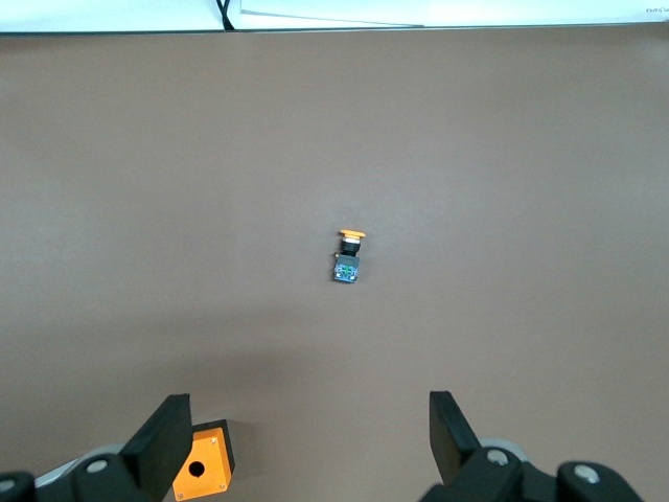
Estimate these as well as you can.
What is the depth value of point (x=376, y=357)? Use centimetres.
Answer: The depth is 63.0 cm.
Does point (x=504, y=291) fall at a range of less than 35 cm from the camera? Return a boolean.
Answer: false
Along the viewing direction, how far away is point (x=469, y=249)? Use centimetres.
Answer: About 63.9 cm from the camera.
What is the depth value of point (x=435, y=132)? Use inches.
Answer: Depth: 25.0 in.
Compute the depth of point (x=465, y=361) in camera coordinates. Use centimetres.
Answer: I'd say 63.8 cm.
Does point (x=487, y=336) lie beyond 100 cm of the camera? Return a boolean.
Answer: false
